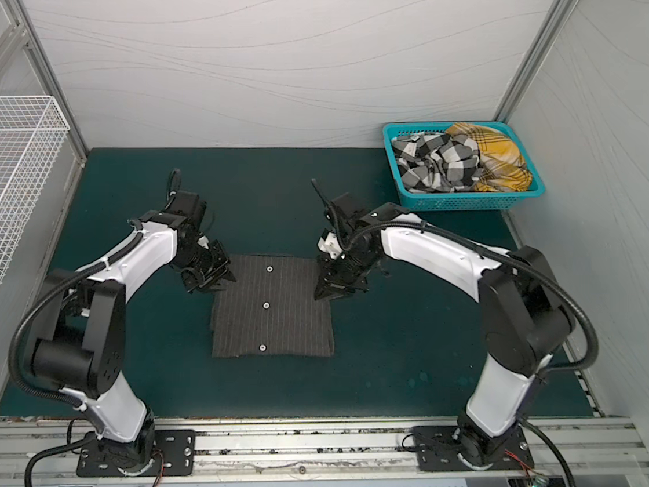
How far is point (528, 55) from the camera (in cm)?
104.2
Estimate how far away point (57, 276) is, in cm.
49.2
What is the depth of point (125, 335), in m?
0.509
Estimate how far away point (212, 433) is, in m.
0.784
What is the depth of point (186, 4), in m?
0.927
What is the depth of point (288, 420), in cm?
79.3
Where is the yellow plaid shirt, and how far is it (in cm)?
(503, 169), 105.5 cm
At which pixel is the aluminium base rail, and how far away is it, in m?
(609, 453), 0.753 m
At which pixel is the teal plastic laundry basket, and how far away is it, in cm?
(490, 202), 105.9 cm
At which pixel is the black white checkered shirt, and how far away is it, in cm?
(428, 161), 112.0 cm
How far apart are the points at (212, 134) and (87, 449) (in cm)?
80.4
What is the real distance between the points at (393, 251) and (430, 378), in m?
0.358
